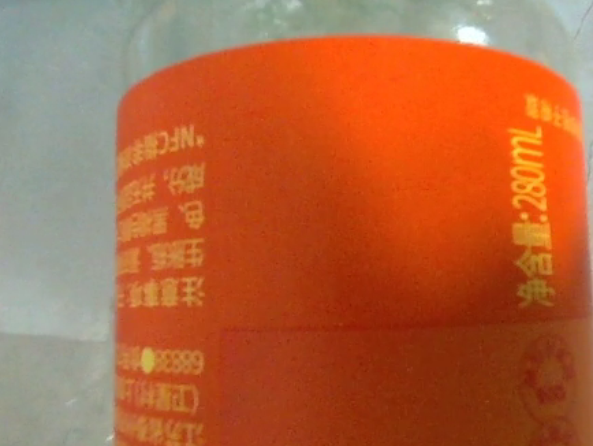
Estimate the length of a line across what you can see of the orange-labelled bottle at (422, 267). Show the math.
Real size ≈ 5.7 cm
Opposite edges: (116, 267), (589, 267)
Apparent size = 589 - 116 = 473 px
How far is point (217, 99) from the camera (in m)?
0.06
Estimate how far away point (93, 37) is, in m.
0.14
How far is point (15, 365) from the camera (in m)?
0.13
